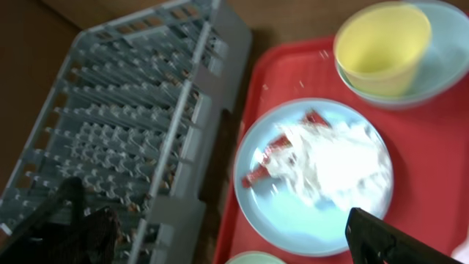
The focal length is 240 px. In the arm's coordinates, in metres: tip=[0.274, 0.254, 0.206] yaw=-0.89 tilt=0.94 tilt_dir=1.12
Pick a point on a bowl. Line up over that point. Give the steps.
Bowl: at (443, 67)
Spot straight below the gripper: (328, 225)
Error right in the picture: about 0.142 m
Error up in the picture: about 0.156 m
Picture right, in the arm's axes = (cos(yaw), sin(yaw)) = (cos(-0.89), sin(-0.89)) = (0.629, -0.777)
Picture up, in the arm's axes = (-sin(yaw), cos(yaw)) = (0.777, 0.629)
Move = error right * picture right + error up * picture up = 0.142 * (0.629, -0.777) + 0.156 * (0.777, 0.629) = (0.211, -0.012) m
Target = tip + move = (0.274, 0.254) + (0.211, -0.012) = (0.485, 0.242) m
Distance to move = sqrt(0.211^2 + (-0.012)^2) = 0.211 m
Lined up before moving (within 0.02 m)? 0.211 >= 0.02, so no
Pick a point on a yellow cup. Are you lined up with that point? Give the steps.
Yellow cup: at (383, 37)
Spot straight below the gripper: (328, 225)
Error right in the picture: about 0.090 m
Error up in the picture: about 0.177 m
Picture right, in the arm's axes = (cos(yaw), sin(yaw)) = (cos(-0.89), sin(-0.89)) = (0.629, -0.777)
Picture up, in the arm's axes = (-sin(yaw), cos(yaw)) = (0.777, 0.629)
Move = error right * picture right + error up * picture up = 0.090 * (0.629, -0.777) + 0.177 * (0.777, 0.629) = (0.194, 0.041) m
Target = tip + move = (0.274, 0.254) + (0.194, 0.041) = (0.468, 0.295) m
Distance to move = sqrt(0.194^2 + 0.041^2) = 0.198 m
Lined up (within 0.02 m)? 0.198 >= 0.02, so no
